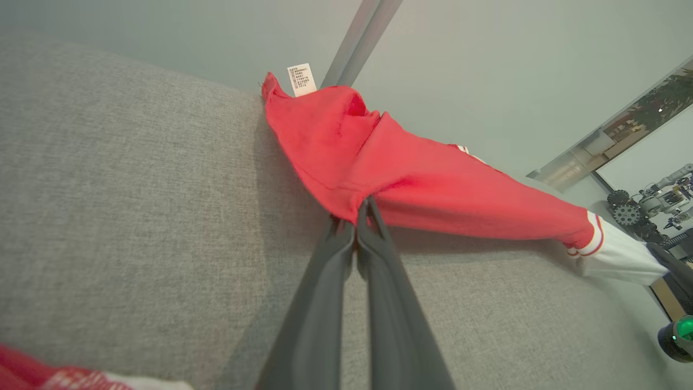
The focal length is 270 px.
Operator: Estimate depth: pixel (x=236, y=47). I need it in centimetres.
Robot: 46.1 cm
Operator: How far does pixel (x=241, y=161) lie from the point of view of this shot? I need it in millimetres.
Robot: 172 mm
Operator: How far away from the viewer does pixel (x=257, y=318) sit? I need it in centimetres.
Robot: 11.7 cm
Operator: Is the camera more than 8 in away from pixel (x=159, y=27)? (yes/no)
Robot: yes
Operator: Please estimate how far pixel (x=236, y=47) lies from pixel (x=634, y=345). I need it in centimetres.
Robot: 70.0 cm
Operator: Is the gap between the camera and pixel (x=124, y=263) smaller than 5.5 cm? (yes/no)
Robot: no
